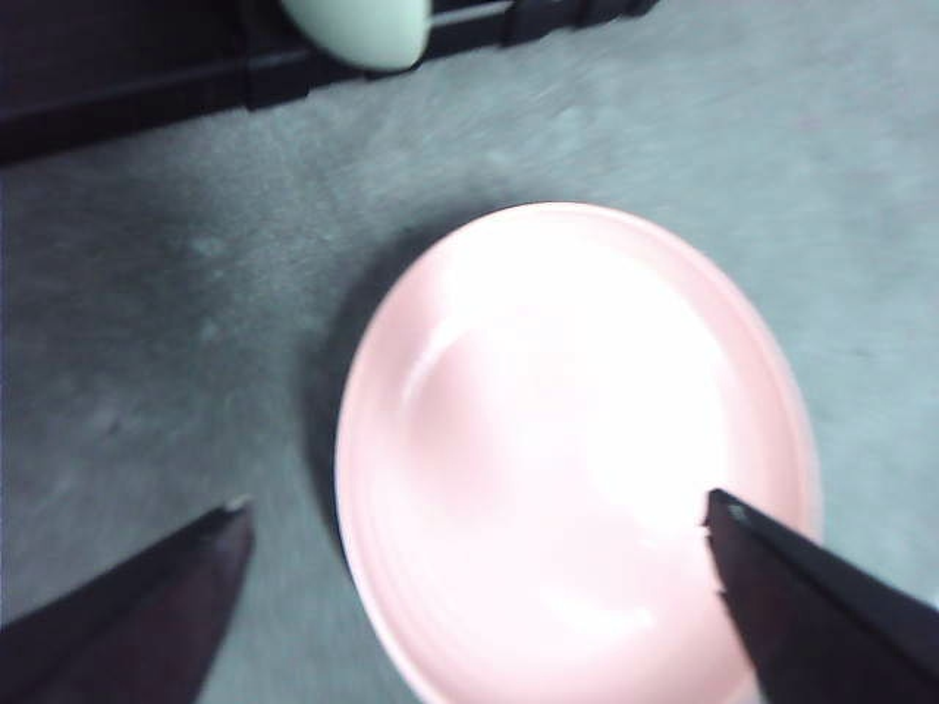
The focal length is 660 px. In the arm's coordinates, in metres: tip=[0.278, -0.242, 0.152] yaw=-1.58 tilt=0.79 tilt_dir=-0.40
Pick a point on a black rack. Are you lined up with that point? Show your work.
Black rack: pixel (122, 66)
Where the gripper would land if it went straight down: (371, 550)
Offset right in the picture ≈ -0.095 m
Offset up in the picture ≈ 0.158 m
Picture right, in the arm's axes = (cos(yaw), sin(yaw)) = (cos(-1.58), sin(-1.58)) = (-0.009, -1.000)
Picture up, in the arm's axes = (-sin(yaw), cos(yaw)) = (1.000, -0.009)
Move = offset right × picture right + offset up × picture up = -0.095 × (-0.009, -1.000) + 0.158 × (1.000, -0.009) = (0.159, 0.094) m
Goal = tip + move = (0.278, -0.242) + (0.159, 0.094) = (0.437, -0.148) m
Distance to move = √(0.159² + 0.094²) = 0.185 m
Lined up (within 0.02 m)? 0.185 ≥ 0.02, so no
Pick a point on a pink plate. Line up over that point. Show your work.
Pink plate: pixel (562, 374)
Where the gripper would land if it went straight down: (371, 550)
Offset right in the picture ≈ 0.076 m
Offset up in the picture ≈ 0.070 m
Picture right, in the arm's axes = (cos(yaw), sin(yaw)) = (cos(-1.58), sin(-1.58)) = (-0.009, -1.000)
Picture up, in the arm's axes = (-sin(yaw), cos(yaw)) = (1.000, -0.009)
Move = offset right × picture right + offset up × picture up = 0.076 × (-0.009, -1.000) + 0.070 × (1.000, -0.009) = (0.069, -0.077) m
Goal = tip + move = (0.278, -0.242) + (0.069, -0.077) = (0.347, -0.319) m
Distance to move = √(0.069² + (-0.077)²) = 0.103 m
Lined up to begin with (within 0.02 m)? 0.103 ≥ 0.02, so no
